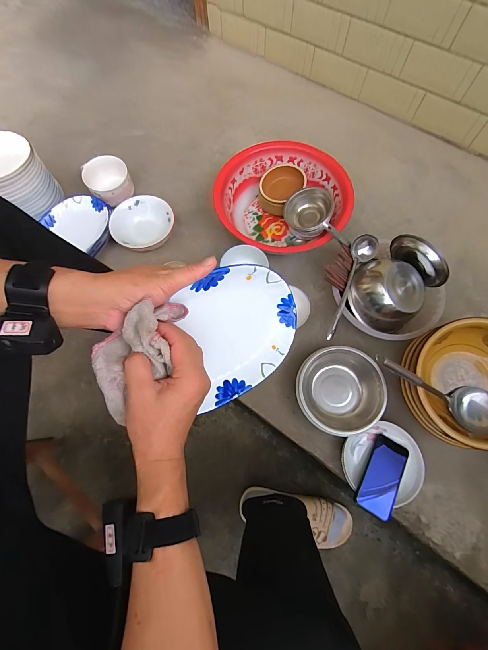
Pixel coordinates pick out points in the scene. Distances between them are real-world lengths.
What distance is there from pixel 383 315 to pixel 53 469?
0.875 meters

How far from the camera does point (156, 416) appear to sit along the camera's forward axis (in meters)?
0.280

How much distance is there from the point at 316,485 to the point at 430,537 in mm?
252

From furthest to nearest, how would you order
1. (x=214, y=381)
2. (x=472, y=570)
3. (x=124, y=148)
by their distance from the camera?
(x=124, y=148), (x=472, y=570), (x=214, y=381)

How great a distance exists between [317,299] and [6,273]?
2.300 feet

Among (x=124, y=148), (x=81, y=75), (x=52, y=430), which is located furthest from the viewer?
(x=81, y=75)

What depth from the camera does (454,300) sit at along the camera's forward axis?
33.91 inches

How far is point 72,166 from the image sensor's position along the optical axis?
1032 mm

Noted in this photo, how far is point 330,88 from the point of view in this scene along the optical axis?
1129mm

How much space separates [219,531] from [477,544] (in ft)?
1.863

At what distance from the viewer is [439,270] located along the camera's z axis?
698 millimetres

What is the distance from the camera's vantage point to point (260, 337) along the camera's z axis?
471 mm

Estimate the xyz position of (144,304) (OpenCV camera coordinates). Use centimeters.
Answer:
(-10.2, -2.1, 30.8)

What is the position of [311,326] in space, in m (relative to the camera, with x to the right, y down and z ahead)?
(0.178, 0.004, 0.786)

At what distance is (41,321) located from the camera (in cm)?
28.0

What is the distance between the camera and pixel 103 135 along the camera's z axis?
1.023m

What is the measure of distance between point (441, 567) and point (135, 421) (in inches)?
33.11

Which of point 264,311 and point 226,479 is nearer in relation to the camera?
point 264,311

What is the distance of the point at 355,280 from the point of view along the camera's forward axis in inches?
29.45

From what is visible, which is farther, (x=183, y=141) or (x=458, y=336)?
(x=183, y=141)

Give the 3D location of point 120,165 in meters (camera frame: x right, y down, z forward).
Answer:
(-0.381, -0.494, 0.924)

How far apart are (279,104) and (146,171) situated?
0.547m
